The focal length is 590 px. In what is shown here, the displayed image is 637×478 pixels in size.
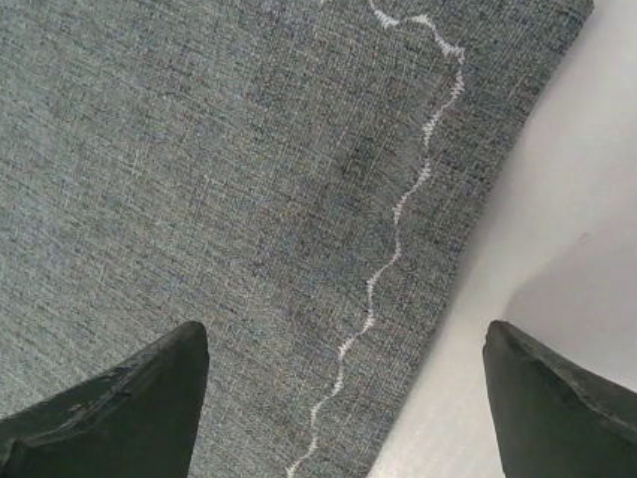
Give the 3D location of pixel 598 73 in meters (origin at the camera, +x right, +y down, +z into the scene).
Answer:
(0.065, -0.038, 0.133)

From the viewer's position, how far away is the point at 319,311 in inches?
6.64

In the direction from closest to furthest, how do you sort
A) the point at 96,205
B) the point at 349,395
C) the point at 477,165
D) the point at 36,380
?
the point at 477,165, the point at 349,395, the point at 96,205, the point at 36,380

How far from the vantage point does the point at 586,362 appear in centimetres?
14.3

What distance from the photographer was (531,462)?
0.108 metres

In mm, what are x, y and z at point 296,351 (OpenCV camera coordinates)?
(-6, 34, 173)

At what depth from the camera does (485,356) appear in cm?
14.7

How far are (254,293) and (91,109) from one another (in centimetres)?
7.7

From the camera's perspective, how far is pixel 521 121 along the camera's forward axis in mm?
141

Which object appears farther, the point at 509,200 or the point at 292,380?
the point at 292,380

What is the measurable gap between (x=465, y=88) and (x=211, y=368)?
0.114 meters

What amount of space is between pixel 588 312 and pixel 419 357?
0.150 feet

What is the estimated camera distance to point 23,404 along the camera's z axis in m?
0.222

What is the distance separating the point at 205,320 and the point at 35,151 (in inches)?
3.18

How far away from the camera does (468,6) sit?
14.1 centimetres

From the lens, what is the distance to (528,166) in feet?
0.464

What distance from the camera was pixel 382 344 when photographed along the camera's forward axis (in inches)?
6.39

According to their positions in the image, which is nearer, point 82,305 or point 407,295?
point 407,295

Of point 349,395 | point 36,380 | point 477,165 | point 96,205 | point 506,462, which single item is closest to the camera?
point 506,462

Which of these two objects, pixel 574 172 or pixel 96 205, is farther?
pixel 96 205

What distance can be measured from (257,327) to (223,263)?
0.072 feet

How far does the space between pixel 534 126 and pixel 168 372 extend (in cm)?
10.1

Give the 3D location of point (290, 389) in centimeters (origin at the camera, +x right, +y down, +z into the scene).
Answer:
(-0.8, 4.6, 17.6)
